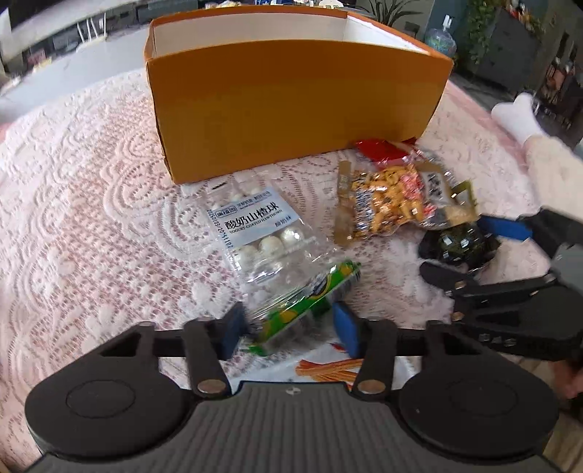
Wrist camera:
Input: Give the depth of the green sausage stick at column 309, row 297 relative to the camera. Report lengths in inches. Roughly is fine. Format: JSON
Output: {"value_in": 6}
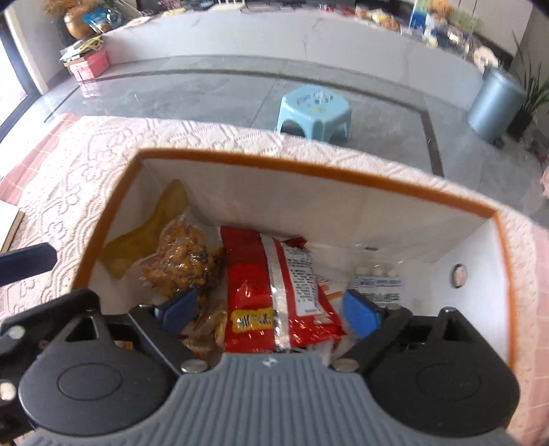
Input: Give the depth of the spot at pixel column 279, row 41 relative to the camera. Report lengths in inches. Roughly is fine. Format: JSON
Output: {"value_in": 43}
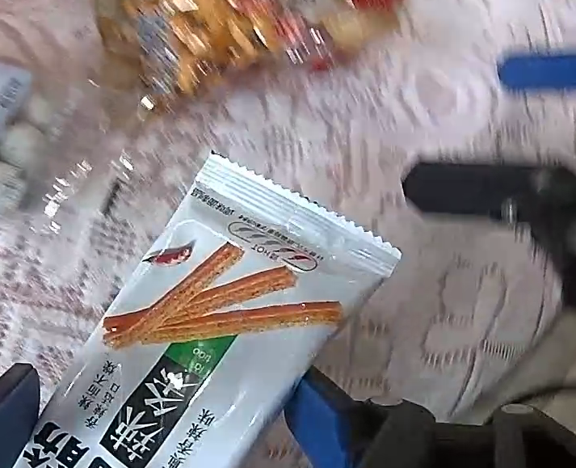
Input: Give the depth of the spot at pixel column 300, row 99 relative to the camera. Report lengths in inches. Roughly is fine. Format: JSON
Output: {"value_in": 9}
